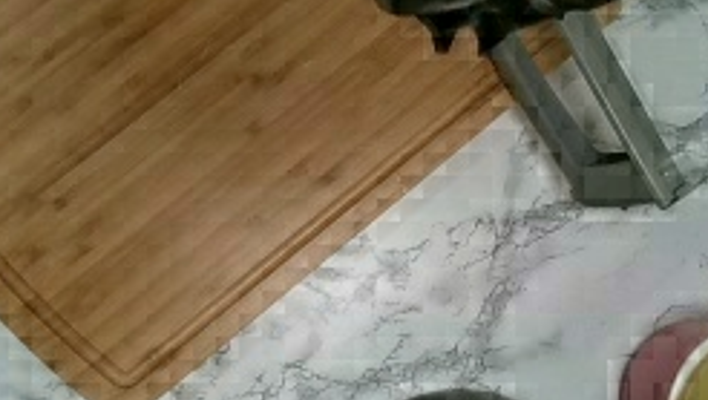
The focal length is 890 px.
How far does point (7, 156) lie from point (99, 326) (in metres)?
0.113

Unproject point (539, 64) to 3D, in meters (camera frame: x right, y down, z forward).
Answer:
(0.111, -0.081, 0.536)

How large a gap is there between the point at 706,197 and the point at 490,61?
0.159 meters

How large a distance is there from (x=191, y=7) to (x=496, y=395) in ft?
0.973

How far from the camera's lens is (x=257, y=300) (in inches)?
20.46

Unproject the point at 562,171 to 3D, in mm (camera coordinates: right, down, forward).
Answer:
(121, -17, 521)

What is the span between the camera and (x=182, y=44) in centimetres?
52.3

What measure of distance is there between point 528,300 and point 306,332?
13.6cm

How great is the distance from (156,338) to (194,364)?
0.027m

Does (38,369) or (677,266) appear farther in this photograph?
(677,266)

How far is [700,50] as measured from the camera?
1.856 feet

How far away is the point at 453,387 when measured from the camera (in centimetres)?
54.1

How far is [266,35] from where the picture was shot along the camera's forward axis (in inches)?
20.72

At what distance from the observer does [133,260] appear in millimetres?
515

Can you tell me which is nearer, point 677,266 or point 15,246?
point 15,246

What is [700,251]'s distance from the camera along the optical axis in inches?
21.94

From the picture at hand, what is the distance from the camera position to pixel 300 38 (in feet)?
1.731

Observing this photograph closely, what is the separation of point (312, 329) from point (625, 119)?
215 mm

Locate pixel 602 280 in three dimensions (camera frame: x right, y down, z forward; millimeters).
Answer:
(151, 49, 551)

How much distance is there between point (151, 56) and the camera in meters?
0.521
